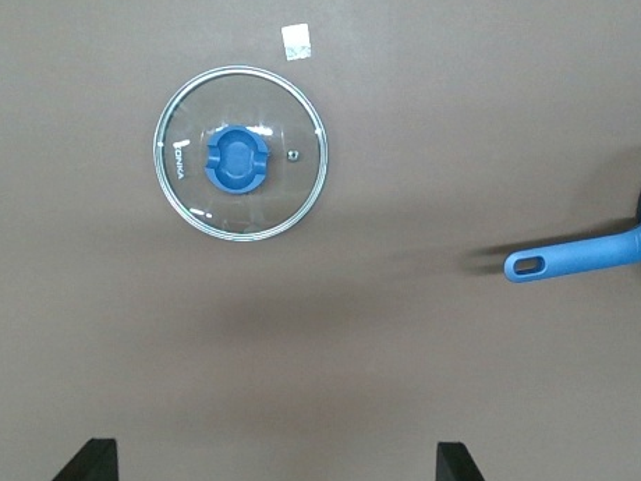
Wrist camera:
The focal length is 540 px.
Can you tell how far the surface at [349, 13] is from the camera? Roughly is fine. -> 51 cm.
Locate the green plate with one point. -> No green plate in this image.
Give the pixel coordinates of the lid. -> [240, 154]
